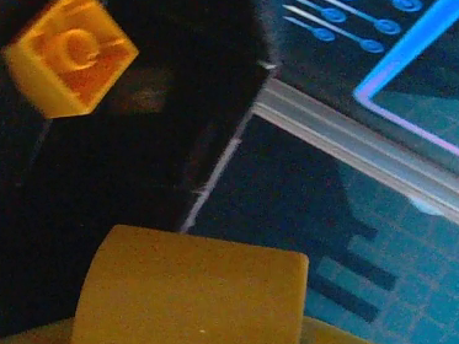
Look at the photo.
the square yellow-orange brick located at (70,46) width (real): 4.0 centimetres
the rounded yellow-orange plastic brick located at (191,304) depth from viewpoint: 6.9 centimetres
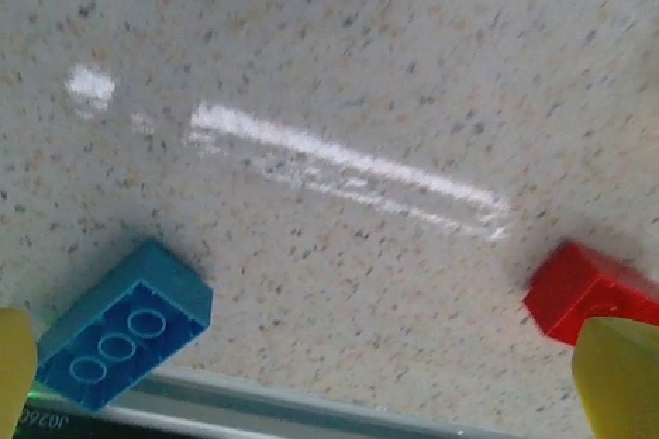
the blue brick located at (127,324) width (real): 3.8 centimetres
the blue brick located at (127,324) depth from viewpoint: 18.7 centimetres
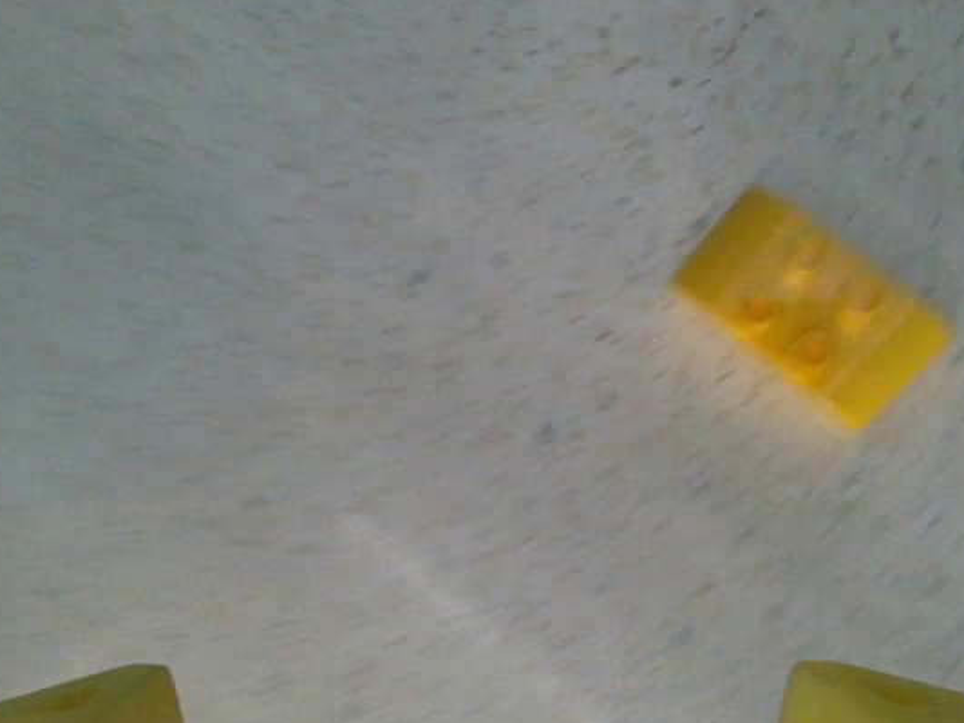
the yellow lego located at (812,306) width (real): 3.2 centimetres
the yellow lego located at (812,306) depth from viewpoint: 16.9 centimetres
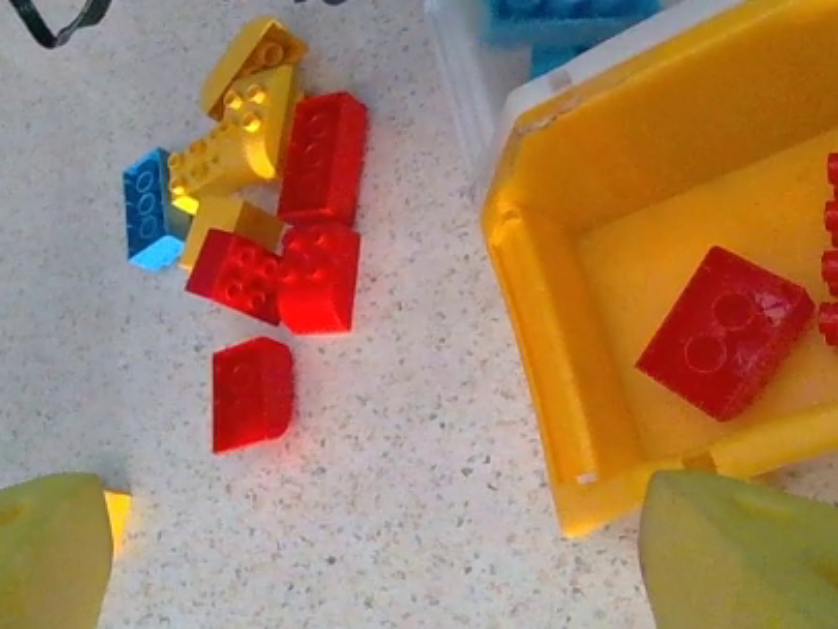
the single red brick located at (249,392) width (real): 3.8 centimetres
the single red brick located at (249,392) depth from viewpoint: 35.9 centimetres
